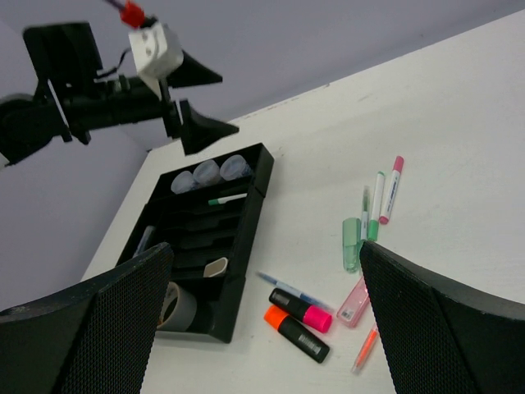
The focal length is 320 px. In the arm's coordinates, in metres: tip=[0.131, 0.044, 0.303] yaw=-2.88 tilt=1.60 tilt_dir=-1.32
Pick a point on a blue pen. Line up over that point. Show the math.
Blue pen: pixel (283, 287)
Where the gripper would land: (416, 378)
Error right in the image ≈ -0.154 m
Error up in the image ≈ 0.143 m
Image right, in the arm's axes = (cos(yaw), sin(yaw)) = (cos(-2.88), sin(-2.88)) = (-0.966, -0.259)
Image up, in the arm's axes = (-sin(yaw), cos(yaw)) = (0.259, -0.966)
Move = error right × image right + error up × image up = -0.154 × (-0.966, -0.259) + 0.143 × (0.259, -0.966) = (0.186, -0.098) m
Target = tip + move = (0.131, 0.044) + (0.186, -0.098) = (0.317, -0.054) m
Distance to move = √(0.186² + (-0.098)²) = 0.210 m
Lined up already (within 0.02 m)? 0.210 ≥ 0.02, so no
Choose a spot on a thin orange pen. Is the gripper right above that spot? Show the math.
Thin orange pen: pixel (365, 349)
Where the gripper would land: (416, 378)
Error right in the image ≈ -0.047 m
Error up in the image ≈ 0.036 m
Image right, in the arm's axes = (cos(yaw), sin(yaw)) = (cos(-2.88), sin(-2.88)) = (-0.966, -0.259)
Image up, in the arm's axes = (-sin(yaw), cos(yaw)) = (0.259, -0.966)
Move = error right × image right + error up × image up = -0.047 × (-0.966, -0.259) + 0.036 × (0.259, -0.966) = (0.055, -0.023) m
Target = tip + move = (0.131, 0.044) + (0.055, -0.023) = (0.186, 0.021) m
Distance to move = √(0.055² + (-0.023)²) = 0.060 m
Lined up (within 0.02 m)? 0.060 ≥ 0.02, so no
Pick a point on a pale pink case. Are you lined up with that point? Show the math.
Pale pink case: pixel (354, 302)
Where the gripper would land: (416, 378)
Error right in the image ≈ -0.048 m
Error up in the image ≈ 0.092 m
Image right, in the arm's axes = (cos(yaw), sin(yaw)) = (cos(-2.88), sin(-2.88)) = (-0.966, -0.259)
Image up, in the arm's axes = (-sin(yaw), cos(yaw)) = (0.259, -0.966)
Move = error right × image right + error up × image up = -0.048 × (-0.966, -0.259) + 0.092 × (0.259, -0.966) = (0.070, -0.076) m
Target = tip + move = (0.131, 0.044) + (0.070, -0.076) = (0.201, -0.032) m
Distance to move = √(0.070² + (-0.076)²) = 0.103 m
Lined up (within 0.02 m)? 0.103 ≥ 0.02, so no
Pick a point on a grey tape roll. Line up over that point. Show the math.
Grey tape roll: pixel (176, 305)
Where the gripper would land: (416, 378)
Error right in the image ≈ -0.330 m
Error up in the image ≈ 0.137 m
Image right, in the arm's axes = (cos(yaw), sin(yaw)) = (cos(-2.88), sin(-2.88)) = (-0.966, -0.259)
Image up, in the arm's axes = (-sin(yaw), cos(yaw)) = (0.259, -0.966)
Move = error right × image right + error up × image up = -0.330 × (-0.966, -0.259) + 0.137 × (0.259, -0.966) = (0.354, -0.047) m
Target = tip + move = (0.131, 0.044) + (0.354, -0.047) = (0.485, -0.003) m
Distance to move = √(0.354² + (-0.047)²) = 0.357 m
Lined up already (within 0.02 m)? 0.357 ≥ 0.02, so no
